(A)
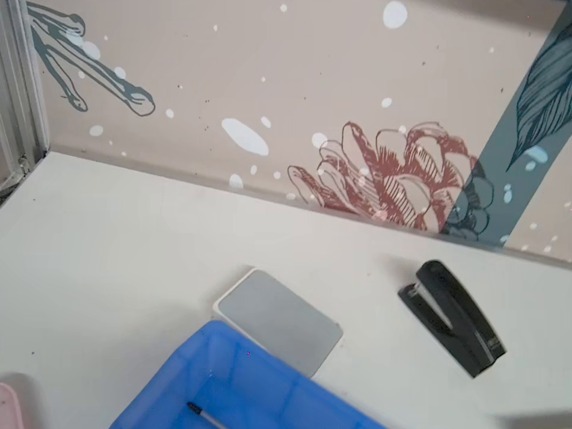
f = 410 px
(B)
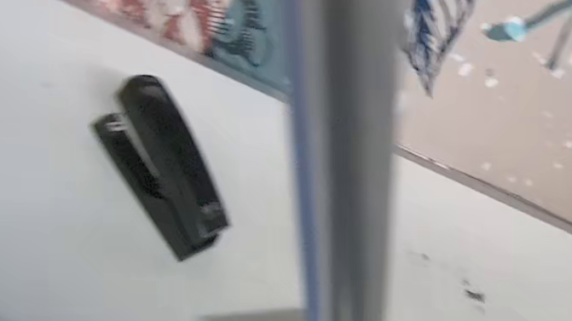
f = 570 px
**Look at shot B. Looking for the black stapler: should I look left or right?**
left

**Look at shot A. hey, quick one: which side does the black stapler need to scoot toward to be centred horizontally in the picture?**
left

